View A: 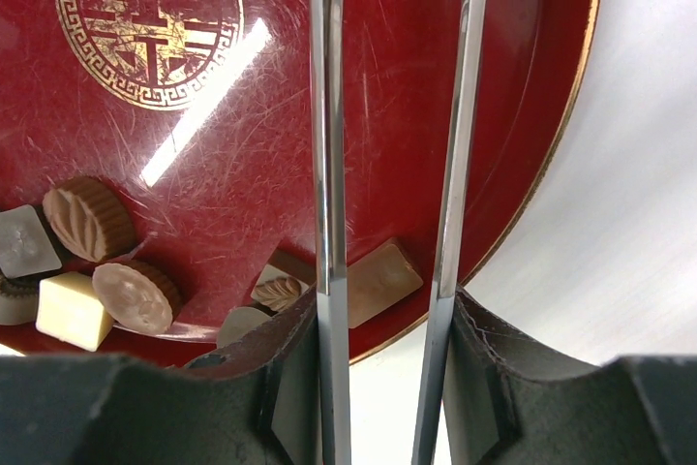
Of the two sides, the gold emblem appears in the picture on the left.
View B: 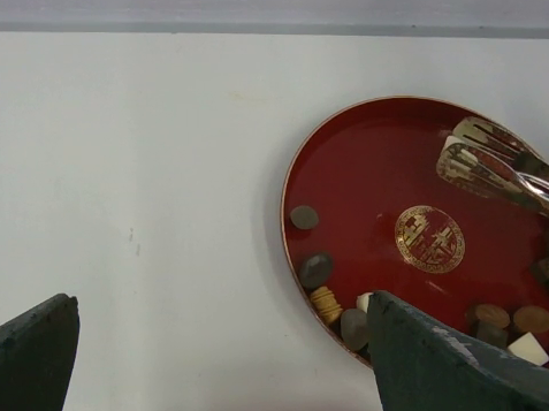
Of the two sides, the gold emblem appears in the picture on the right.
